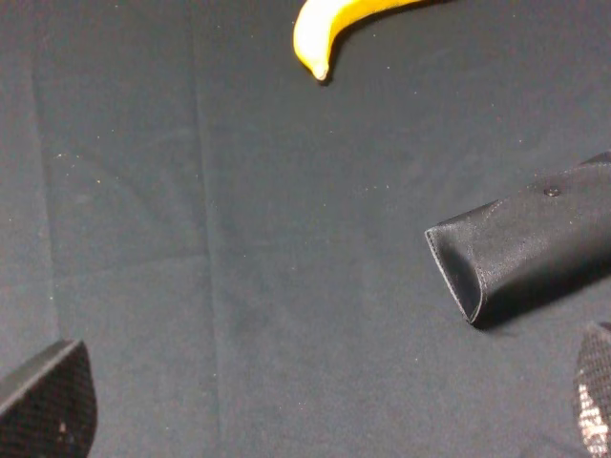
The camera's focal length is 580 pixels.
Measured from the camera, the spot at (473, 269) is 14.0 inches away.
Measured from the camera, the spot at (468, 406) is 13.4 inches away.
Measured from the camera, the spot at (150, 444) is 13.1 inches away.
